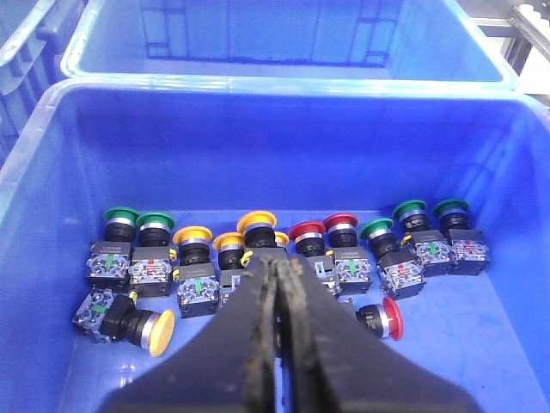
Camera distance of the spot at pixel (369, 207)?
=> 18.9 inches
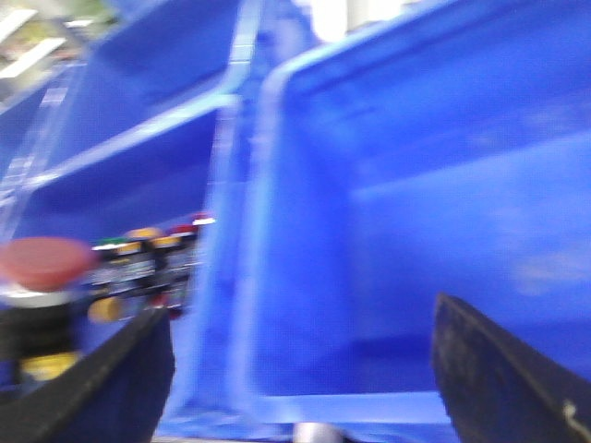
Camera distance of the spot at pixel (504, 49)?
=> 15.9 inches
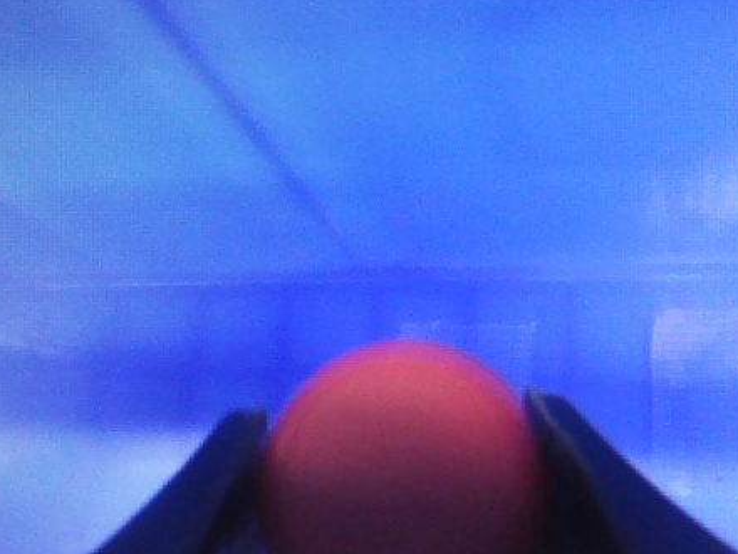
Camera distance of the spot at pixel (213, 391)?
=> 7.5 inches
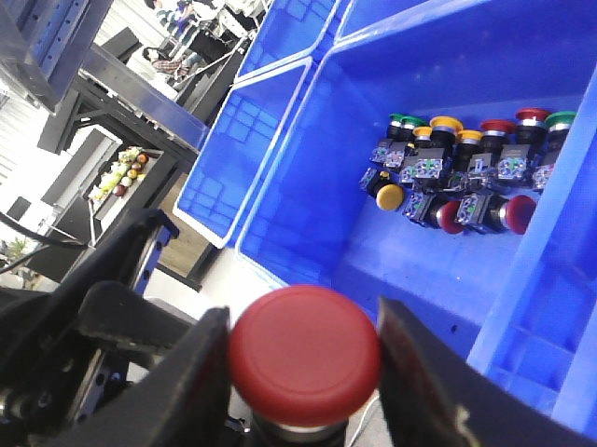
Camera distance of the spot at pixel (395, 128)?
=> 25.9 inches
